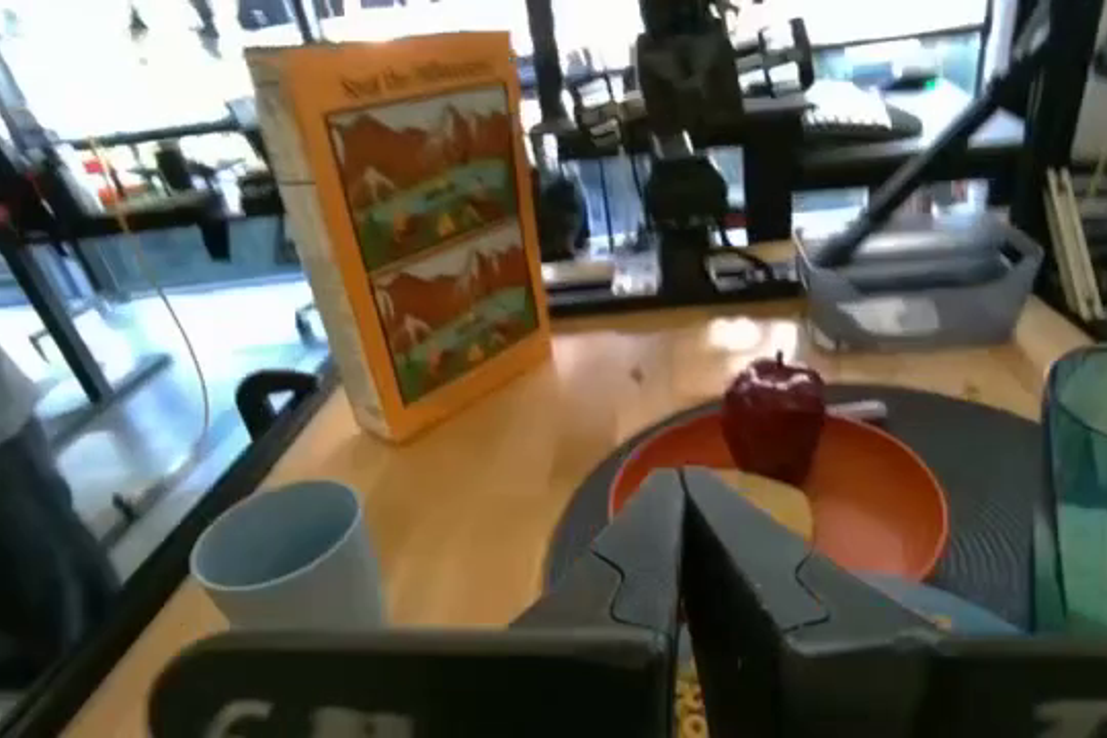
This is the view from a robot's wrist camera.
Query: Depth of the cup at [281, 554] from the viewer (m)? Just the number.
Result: 0.356
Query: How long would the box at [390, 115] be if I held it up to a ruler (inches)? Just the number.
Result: 11.8
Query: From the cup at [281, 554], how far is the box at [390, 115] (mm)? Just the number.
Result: 311
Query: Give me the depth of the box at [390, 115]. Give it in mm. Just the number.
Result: 479
